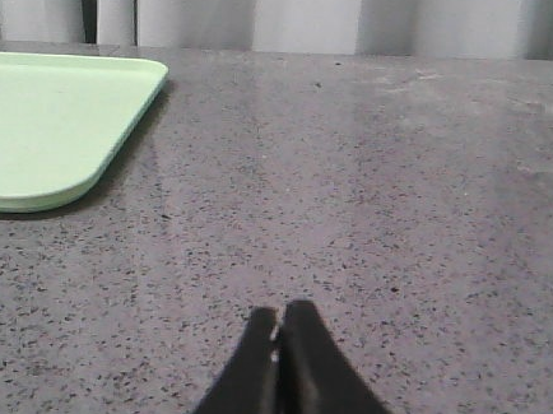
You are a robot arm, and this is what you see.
[INFO] camera distance difference the point at (426, 85) vs the point at (180, 185): 188 millimeters
[INFO] the point at (126, 345) distance from lens: 241 millimeters
[INFO] sensor-to-point at (324, 182) distance: 372 millimeters
[INFO] proximity winner the point at (370, 292) vs the point at (525, 92): the point at (370, 292)
